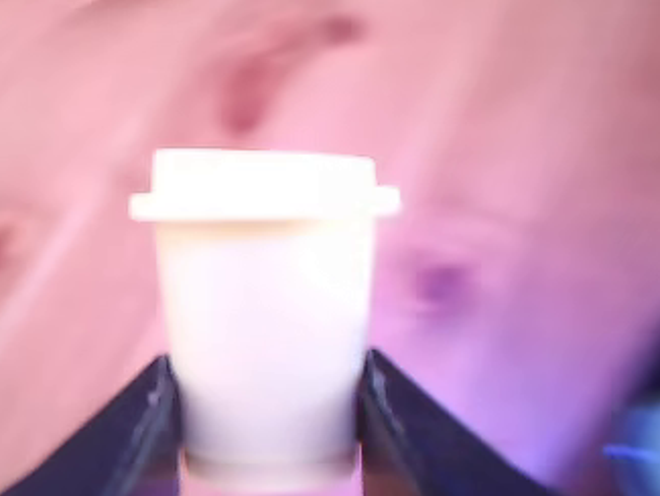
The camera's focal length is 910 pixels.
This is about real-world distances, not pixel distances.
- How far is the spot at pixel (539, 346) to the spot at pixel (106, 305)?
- The distance of the spot at pixel (539, 346) from the spot at pixel (106, 305) is about 13.0 cm.
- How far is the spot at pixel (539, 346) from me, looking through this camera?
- The z-distance from the camera to the spot at pixel (539, 346) is 27.7 cm.
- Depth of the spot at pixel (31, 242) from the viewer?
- In this image, the depth of the spot at pixel (31, 242) is roughly 29.1 cm.
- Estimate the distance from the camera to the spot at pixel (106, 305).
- Looking through the camera, the spot at pixel (106, 305) is about 28.3 cm away.
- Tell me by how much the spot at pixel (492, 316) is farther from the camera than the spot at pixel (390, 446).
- The depth of the spot at pixel (492, 316) minus the depth of the spot at pixel (390, 446) comes out to 18.0 cm.
